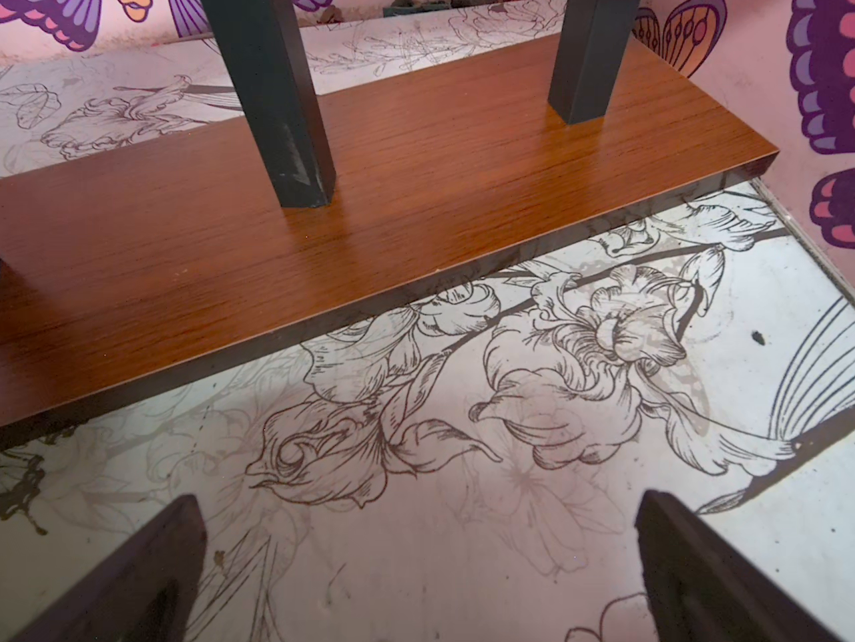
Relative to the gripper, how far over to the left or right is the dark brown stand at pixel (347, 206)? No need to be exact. For the dark brown stand at pixel (347, 206): 0.04 m left.
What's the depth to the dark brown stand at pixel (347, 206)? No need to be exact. Looks like 0.23 m.
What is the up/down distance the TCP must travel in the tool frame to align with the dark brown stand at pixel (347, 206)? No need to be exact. 0.01 m up in the wrist view.
